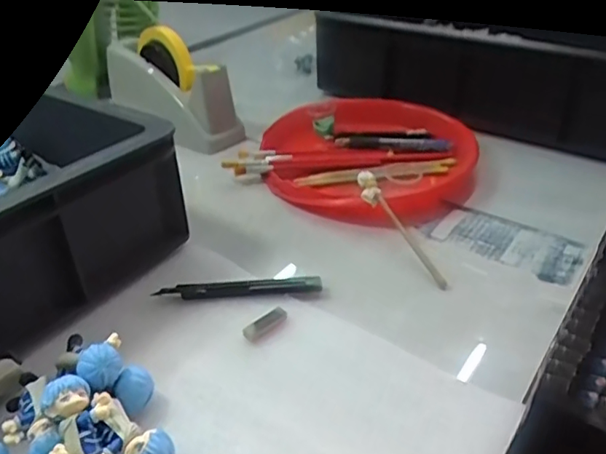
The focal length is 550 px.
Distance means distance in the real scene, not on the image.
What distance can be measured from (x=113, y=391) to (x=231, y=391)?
0.08m

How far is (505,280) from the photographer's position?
489mm

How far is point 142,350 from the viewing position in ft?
1.34

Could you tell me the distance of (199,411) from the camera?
0.37 meters

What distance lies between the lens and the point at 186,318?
440 millimetres

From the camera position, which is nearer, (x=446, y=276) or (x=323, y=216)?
(x=446, y=276)

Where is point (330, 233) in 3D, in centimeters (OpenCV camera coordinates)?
(2.7, 0.7, 53.8)

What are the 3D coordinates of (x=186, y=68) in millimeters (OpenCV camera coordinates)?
(-152, -207, 719)

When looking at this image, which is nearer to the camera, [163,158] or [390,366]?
[390,366]

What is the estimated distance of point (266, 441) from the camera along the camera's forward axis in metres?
0.35

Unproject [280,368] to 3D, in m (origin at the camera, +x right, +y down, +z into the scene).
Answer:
(-0.016, 0.103, 0.400)

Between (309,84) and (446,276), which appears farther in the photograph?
(309,84)

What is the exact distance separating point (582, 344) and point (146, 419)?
59.1 cm

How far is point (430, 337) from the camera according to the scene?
1.443 ft

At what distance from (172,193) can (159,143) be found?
0.06 meters

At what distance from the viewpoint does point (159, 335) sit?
422 mm

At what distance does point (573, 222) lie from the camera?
65.4 cm

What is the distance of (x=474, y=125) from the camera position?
0.87m

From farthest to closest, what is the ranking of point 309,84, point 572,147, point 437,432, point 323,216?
point 309,84 > point 572,147 > point 323,216 > point 437,432

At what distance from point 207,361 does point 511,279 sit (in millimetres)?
275

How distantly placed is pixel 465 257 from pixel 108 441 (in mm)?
339

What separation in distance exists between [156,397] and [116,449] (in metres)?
0.06

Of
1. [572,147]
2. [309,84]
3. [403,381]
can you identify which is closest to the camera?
[403,381]
